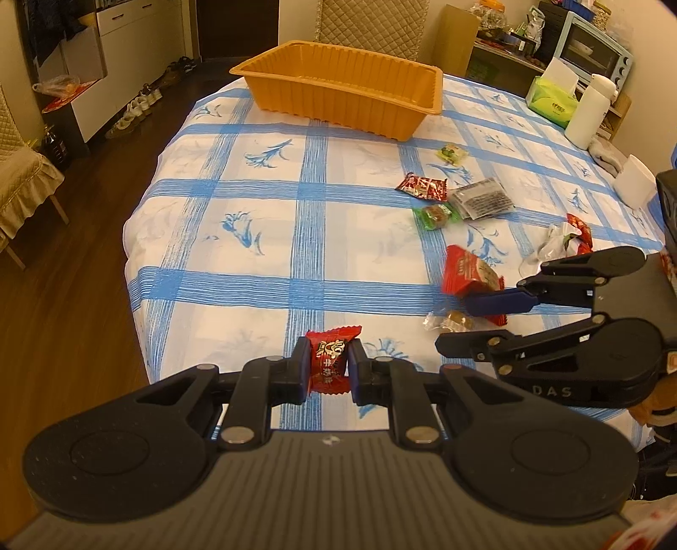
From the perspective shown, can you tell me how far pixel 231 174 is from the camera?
0.311m

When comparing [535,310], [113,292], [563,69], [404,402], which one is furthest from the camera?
[113,292]

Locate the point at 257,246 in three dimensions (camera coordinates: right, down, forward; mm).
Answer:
(-61, -18, 259)

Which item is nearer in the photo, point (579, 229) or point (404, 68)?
point (579, 229)

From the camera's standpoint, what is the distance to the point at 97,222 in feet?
4.011

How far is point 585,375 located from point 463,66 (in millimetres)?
1189

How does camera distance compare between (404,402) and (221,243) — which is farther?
(221,243)

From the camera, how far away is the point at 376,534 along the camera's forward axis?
0.035 m

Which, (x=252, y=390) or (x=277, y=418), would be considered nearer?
(x=252, y=390)

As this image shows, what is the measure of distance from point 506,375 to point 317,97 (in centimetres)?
35.8

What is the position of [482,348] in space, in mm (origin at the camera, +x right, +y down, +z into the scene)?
(93, 49, 173)

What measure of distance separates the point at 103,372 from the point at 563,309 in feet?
4.009

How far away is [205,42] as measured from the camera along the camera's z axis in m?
2.401

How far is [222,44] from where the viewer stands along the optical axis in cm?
243.0

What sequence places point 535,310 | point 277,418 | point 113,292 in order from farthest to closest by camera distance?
point 113,292 → point 535,310 → point 277,418

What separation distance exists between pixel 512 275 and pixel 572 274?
83mm

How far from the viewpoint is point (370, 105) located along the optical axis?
0.338 m

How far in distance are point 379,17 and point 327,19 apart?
8.00 inches

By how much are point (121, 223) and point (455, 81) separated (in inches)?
56.45

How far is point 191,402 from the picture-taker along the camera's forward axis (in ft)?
0.231

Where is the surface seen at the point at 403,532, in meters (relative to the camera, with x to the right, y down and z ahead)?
(0.011, 0.041, 0.035)

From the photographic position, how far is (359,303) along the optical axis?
0.236 metres

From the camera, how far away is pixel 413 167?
345mm
